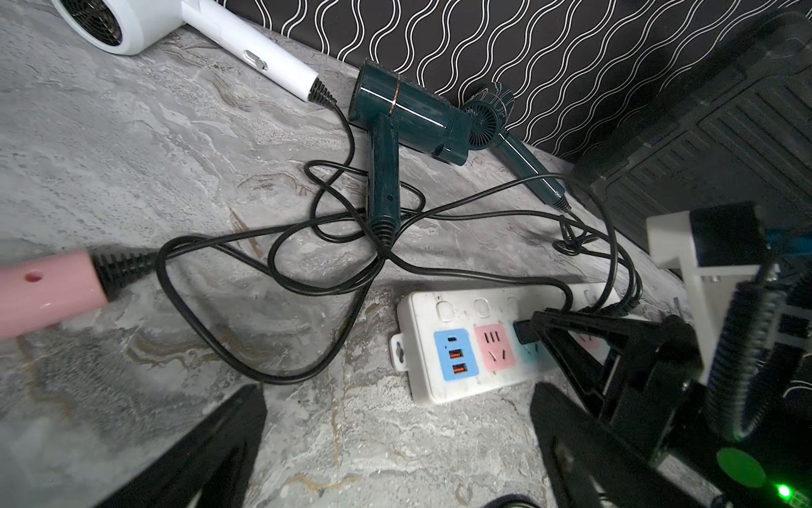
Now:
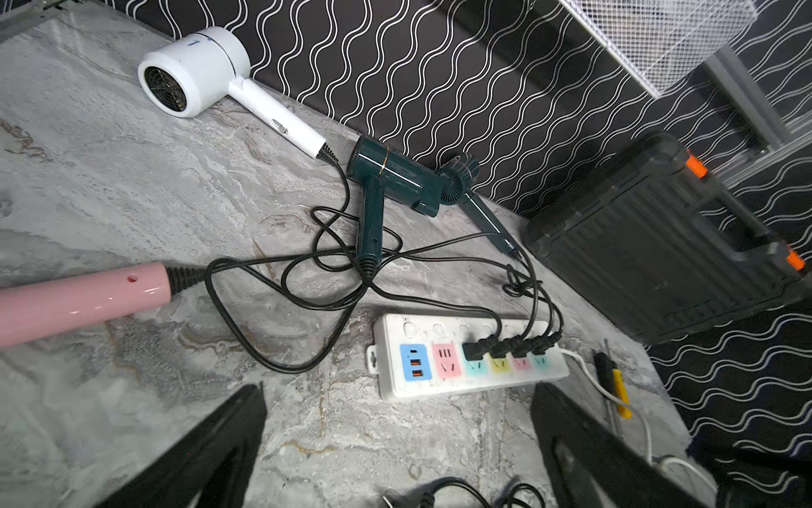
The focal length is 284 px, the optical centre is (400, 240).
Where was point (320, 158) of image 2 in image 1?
[313, 99]
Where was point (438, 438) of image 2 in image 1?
[489, 445]
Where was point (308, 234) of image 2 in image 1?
[304, 197]
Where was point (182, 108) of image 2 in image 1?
[119, 40]
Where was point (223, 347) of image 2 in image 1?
[195, 357]
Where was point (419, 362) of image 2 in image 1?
[460, 353]
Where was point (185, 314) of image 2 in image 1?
[138, 316]
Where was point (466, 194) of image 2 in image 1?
[500, 134]
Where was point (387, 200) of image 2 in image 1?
[402, 148]
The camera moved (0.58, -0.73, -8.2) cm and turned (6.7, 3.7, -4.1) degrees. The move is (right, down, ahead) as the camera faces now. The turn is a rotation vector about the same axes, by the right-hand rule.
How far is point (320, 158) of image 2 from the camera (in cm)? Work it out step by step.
Match in image 1: (313, 99)
Lens distortion: small, but non-square pixels can throw off triangulation
Depth by eye ≈ 42.0 cm
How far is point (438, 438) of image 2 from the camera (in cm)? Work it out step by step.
Match in image 1: (489, 445)
Lens distortion: small, but non-square pixels can throw off triangulation
Depth by eye ≈ 29.4 cm
